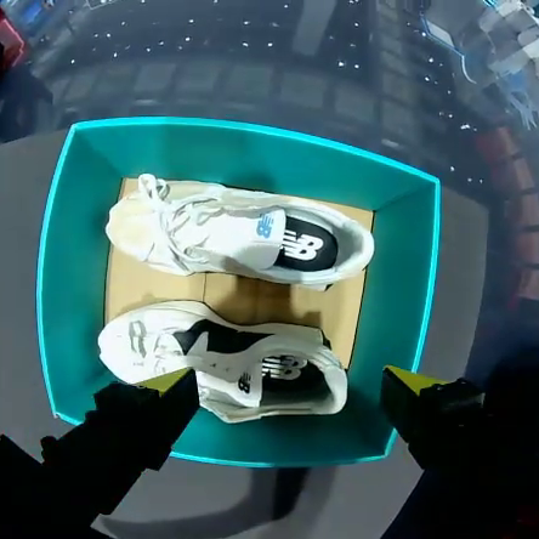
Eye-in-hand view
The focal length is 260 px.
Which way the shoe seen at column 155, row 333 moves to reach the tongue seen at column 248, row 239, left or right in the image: right.
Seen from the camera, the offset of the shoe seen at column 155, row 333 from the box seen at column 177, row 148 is 3.4 centimetres left, 18.5 centimetres down and 3.5 centimetres forward.
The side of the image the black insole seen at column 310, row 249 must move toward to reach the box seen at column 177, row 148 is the left.
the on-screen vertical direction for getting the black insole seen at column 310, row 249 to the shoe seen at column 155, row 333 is down
